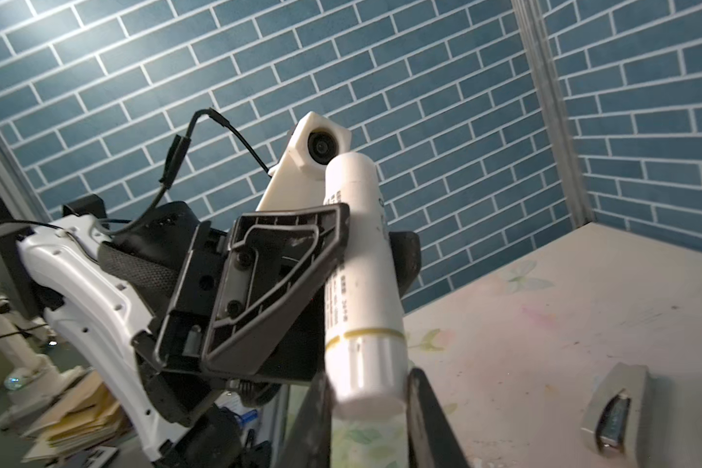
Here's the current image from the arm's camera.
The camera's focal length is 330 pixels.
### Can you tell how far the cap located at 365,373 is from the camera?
About 3.4 inches.

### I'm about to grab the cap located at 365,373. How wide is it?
Just about 0.8 inches.

